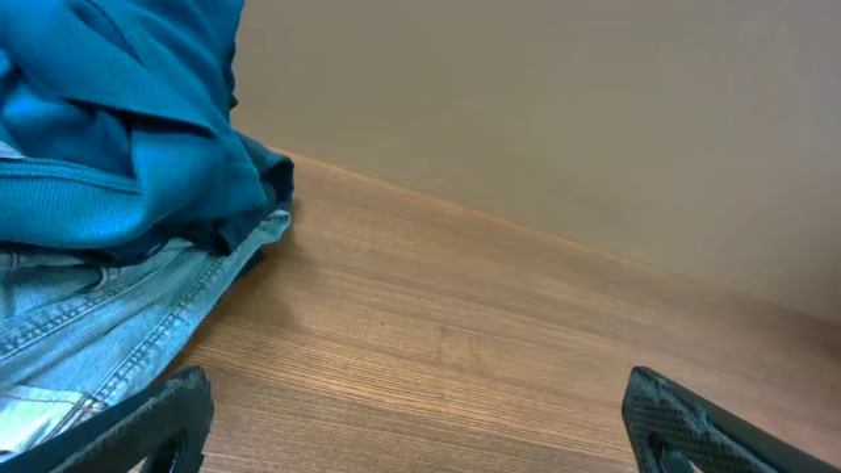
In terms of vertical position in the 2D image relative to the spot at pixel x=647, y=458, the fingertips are further up.
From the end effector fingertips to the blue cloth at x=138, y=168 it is 17.9 centimetres.
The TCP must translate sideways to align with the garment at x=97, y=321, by 18.6 centimetres to the left.
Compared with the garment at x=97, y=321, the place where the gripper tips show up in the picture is lower.
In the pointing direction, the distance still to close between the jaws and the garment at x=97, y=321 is 12.6 centimetres.
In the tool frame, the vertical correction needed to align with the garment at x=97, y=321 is 7.8 centimetres down.
